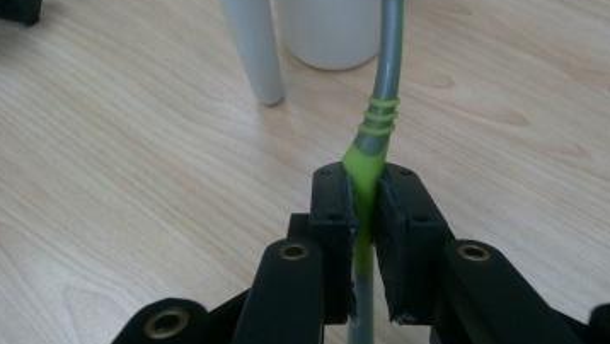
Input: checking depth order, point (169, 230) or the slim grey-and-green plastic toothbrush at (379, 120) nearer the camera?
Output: the slim grey-and-green plastic toothbrush at (379, 120)
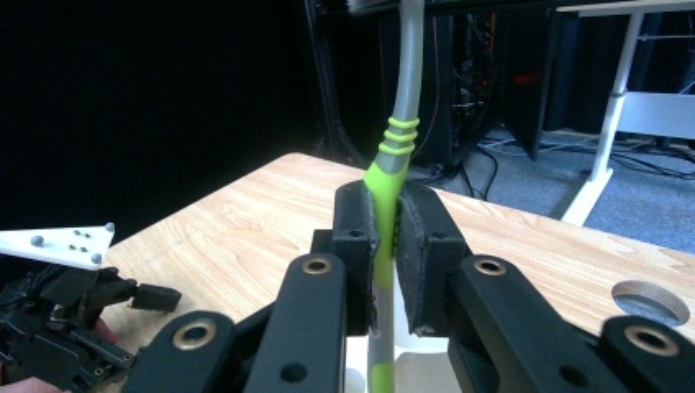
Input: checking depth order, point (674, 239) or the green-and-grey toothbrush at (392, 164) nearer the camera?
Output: the green-and-grey toothbrush at (392, 164)
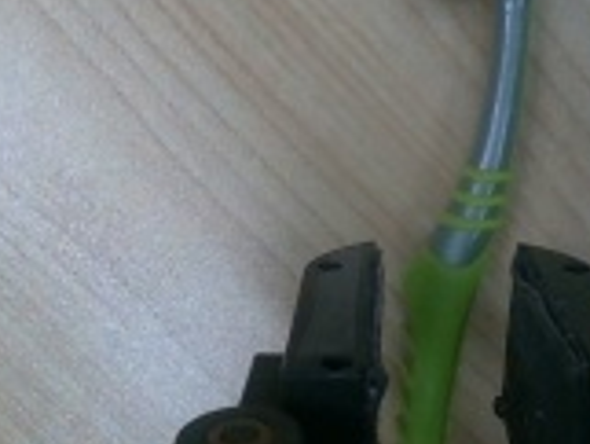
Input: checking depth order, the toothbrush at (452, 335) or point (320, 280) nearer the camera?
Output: point (320, 280)
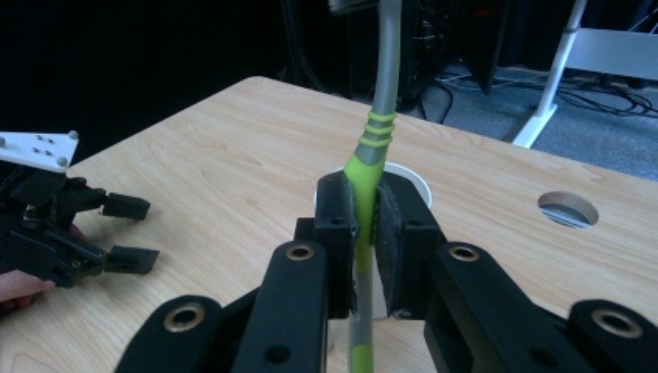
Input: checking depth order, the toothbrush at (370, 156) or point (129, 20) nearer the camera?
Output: the toothbrush at (370, 156)
